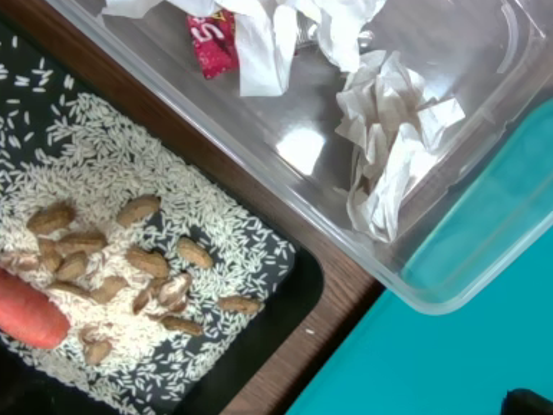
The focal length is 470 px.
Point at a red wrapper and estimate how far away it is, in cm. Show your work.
Position in the image: (211, 29)
Opposite edges: (210, 18), (223, 72)
Span in pixels = √((223 - 210)² + (72 - 18)²) = 56 px
Actual span ≈ 2.6 cm
Distance = focal length · actual span / span in pixels = 470 · 2.6 / 56 = 21.8 cm
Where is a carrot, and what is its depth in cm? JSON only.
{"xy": [10, 303], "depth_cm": 26.9}
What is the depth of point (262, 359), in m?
0.296
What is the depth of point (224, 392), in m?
0.306
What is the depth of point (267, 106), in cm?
27.4
